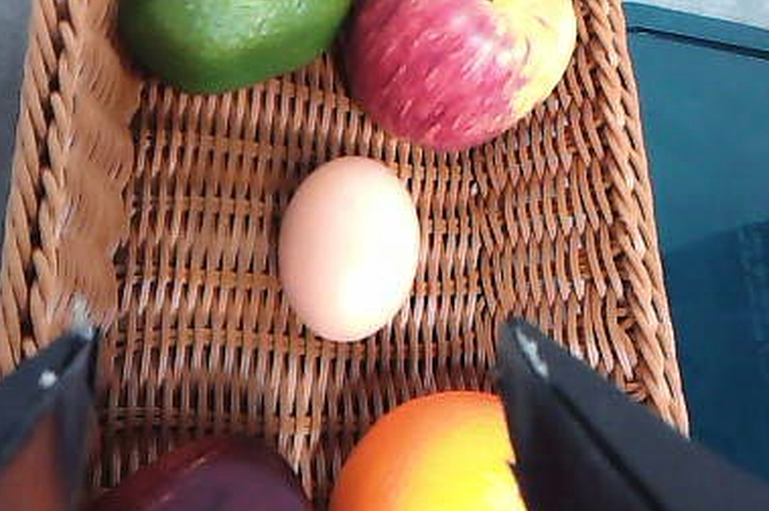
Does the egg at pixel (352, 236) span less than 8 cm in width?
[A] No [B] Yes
B
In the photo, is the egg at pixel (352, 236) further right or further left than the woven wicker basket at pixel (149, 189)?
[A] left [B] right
B
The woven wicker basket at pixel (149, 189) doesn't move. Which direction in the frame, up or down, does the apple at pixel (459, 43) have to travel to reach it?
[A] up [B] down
B
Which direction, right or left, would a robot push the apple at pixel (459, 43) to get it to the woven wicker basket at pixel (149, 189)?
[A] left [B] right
A
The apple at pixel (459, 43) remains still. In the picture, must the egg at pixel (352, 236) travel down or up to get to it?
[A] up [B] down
A
